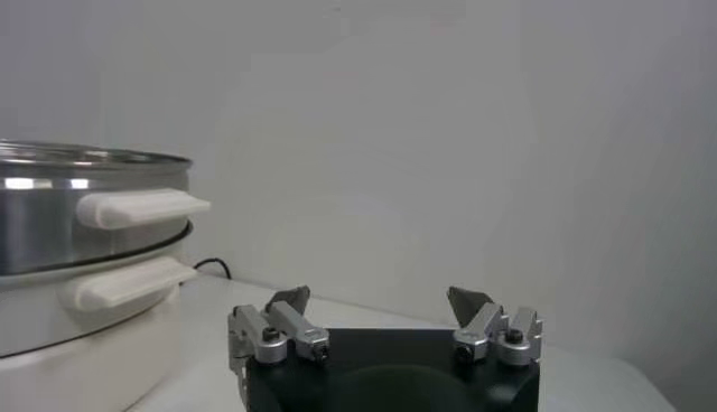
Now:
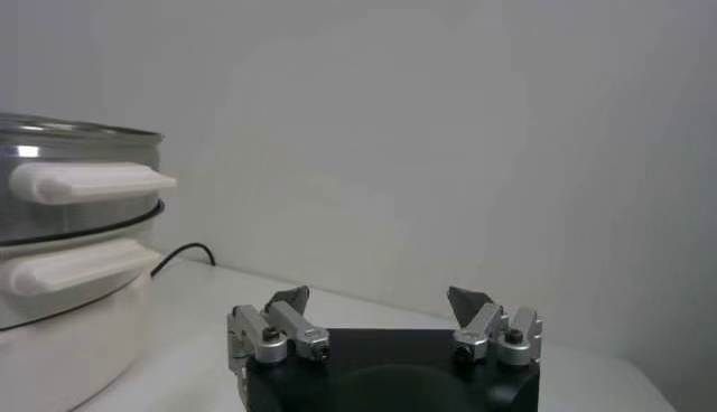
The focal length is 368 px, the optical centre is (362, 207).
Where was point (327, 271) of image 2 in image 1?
[339, 282]
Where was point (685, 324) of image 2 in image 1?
[679, 325]
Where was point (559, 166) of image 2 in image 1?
[556, 179]
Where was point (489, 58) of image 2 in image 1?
[487, 80]
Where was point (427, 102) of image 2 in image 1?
[430, 121]
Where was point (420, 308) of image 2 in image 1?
[428, 315]
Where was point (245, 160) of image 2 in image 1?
[259, 178]
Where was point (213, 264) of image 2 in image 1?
[229, 278]
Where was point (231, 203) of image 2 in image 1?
[245, 219]
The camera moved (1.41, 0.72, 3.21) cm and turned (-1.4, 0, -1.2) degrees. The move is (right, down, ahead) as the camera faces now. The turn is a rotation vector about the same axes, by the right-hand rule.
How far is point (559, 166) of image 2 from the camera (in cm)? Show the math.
Same point in image 1: (556, 179)
Lens distortion: small
Without the rotation = (556, 179) rotated by (1.4, 0, 1.2) degrees = (557, 174)
Parallax in y = 174 - 166 = 8 px, too small to triangulate
Estimated depth ~ 47.1 cm
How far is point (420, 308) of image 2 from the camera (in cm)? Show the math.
Same point in image 1: (428, 315)
Lens distortion: small
Without the rotation = (428, 315) rotated by (1.4, 0, 1.2) degrees = (425, 307)
Parallax in x = 425 - 420 = 5 px, too small to triangulate
Estimated depth ~ 55.3 cm
